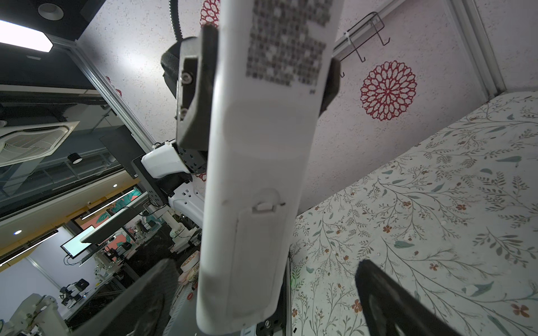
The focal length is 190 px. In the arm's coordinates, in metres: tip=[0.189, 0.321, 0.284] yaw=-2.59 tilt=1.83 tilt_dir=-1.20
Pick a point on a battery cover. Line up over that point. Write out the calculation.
Battery cover: at (256, 256)
Going straight down, the gripper lands at: (265, 270)
Gap right in the image ≈ 0.002 m
Gap up in the image ≈ -0.003 m
Image right, in the arm's axes = (cos(yaw), sin(yaw)) = (cos(-2.59), sin(-2.59)) = (-0.852, -0.524)
Image up, in the arm's axes = (-sin(yaw), cos(yaw)) = (0.524, -0.852)
Move = gap right · image right + gap up · image up = 0.002 · (-0.852, -0.524) + (-0.003) · (0.524, -0.852) = (-0.003, 0.002) m
Target = tip + move = (0.189, 0.321) + (-0.003, 0.002) = (0.186, 0.323) m
Length of the move = √((-0.003)² + 0.002²) = 0.004 m
Lined up already (within 0.02 m)? 0.004 < 0.02, so yes
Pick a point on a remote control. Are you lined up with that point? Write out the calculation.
Remote control: at (256, 146)
Going straight down, the gripper lands at: (265, 270)
Gap right in the image ≈ 0.031 m (measured parallel to the ground, though from here the point appears left of the landing spot)
Gap up in the image ≈ -0.009 m (measured parallel to the ground, though from here the point appears above the landing spot)
Image right, in the arm's axes = (cos(yaw), sin(yaw)) = (cos(-2.59), sin(-2.59)) = (-0.852, -0.524)
Image up, in the arm's axes = (-sin(yaw), cos(yaw)) = (0.524, -0.852)
Move = gap right · image right + gap up · image up = 0.031 · (-0.852, -0.524) + (-0.009) · (0.524, -0.852) = (-0.031, -0.009) m
Target = tip + move = (0.189, 0.321) + (-0.031, -0.009) = (0.158, 0.312) m
Length of the move = √((-0.031)² + (-0.009)²) = 0.032 m
Lined up (within 0.02 m)? 0.032 ≥ 0.02, so no
